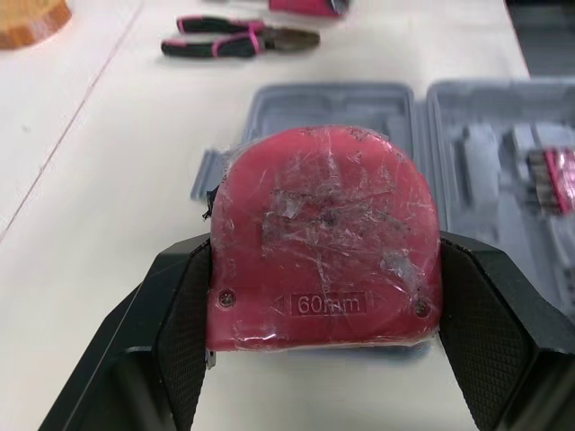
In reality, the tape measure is 0.057m wide.
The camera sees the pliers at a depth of 0.328m.
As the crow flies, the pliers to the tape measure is 0.301m.
